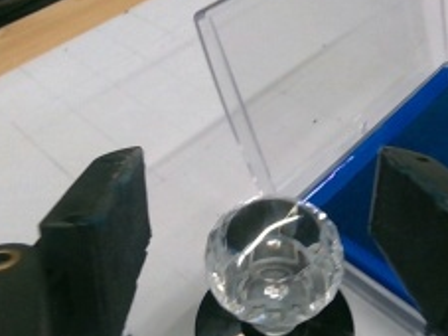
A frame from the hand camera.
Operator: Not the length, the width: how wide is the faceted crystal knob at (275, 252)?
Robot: Side to side, the width of the faceted crystal knob at (275, 252) is about 3.3 cm.
